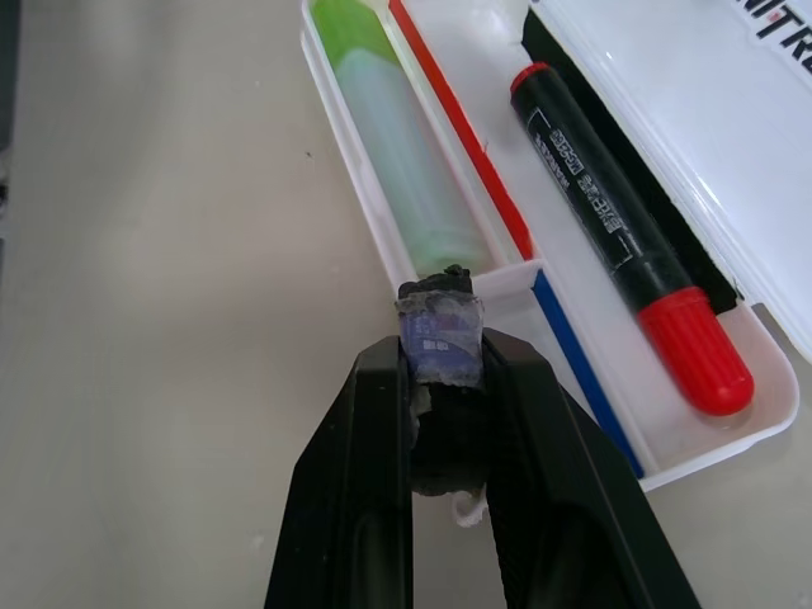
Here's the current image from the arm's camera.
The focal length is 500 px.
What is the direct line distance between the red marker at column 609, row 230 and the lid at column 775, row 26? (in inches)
2.7 in

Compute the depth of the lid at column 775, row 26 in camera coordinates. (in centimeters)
13.3 cm

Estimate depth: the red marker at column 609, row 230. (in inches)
5.6 in

